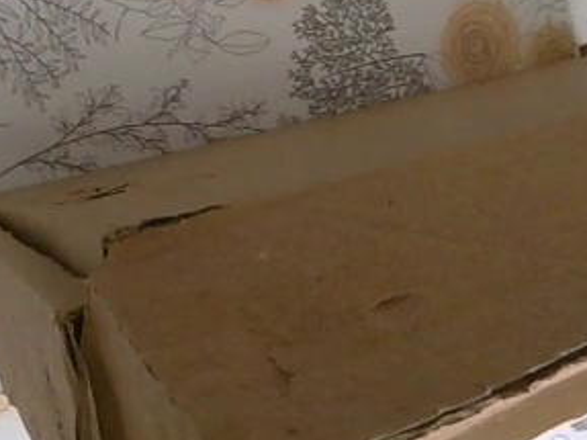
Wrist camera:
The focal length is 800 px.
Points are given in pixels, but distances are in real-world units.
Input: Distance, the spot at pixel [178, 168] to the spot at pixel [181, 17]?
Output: About 74 millimeters.
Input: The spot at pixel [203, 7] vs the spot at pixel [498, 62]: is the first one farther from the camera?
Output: No.
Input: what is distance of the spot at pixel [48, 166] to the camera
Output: About 263 millimeters.
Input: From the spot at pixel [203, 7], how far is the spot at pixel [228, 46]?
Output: About 17 millimeters.
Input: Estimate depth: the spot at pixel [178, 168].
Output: About 234 millimeters.
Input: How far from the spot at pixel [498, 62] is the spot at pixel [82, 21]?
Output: About 183 millimeters.
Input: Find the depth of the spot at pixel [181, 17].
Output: About 281 millimeters.
